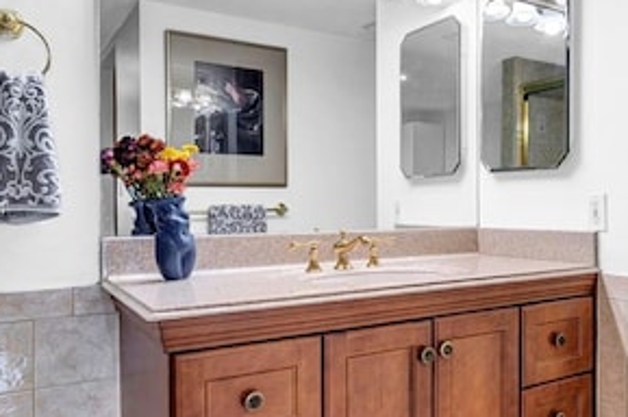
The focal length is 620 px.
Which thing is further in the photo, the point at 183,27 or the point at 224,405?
the point at 183,27

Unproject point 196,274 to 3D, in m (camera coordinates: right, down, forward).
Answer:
(-0.31, 0.19, 1.82)

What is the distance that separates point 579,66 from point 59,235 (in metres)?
1.56

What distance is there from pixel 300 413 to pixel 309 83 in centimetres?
115

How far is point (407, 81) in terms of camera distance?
228 cm

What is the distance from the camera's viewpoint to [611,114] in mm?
1715

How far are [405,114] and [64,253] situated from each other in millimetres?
1215

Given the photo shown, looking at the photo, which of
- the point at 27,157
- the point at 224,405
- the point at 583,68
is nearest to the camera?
the point at 224,405

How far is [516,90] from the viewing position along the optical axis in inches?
81.8

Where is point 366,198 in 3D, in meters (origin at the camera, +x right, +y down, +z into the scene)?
(0.20, -0.03, 2.17)

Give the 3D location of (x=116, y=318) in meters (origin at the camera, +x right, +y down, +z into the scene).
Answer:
(-0.49, 0.28, 1.71)

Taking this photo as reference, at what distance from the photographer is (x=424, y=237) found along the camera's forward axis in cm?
220

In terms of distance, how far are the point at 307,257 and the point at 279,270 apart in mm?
121

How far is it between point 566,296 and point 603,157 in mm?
440

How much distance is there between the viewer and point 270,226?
1986 mm

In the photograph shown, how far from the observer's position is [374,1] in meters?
2.19

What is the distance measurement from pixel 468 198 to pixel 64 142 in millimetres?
1355

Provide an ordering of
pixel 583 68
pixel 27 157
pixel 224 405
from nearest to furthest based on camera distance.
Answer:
pixel 224 405 < pixel 27 157 < pixel 583 68

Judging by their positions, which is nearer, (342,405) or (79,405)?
(342,405)

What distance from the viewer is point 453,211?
2.31 m

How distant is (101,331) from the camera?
170 cm

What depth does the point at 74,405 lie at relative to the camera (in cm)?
167
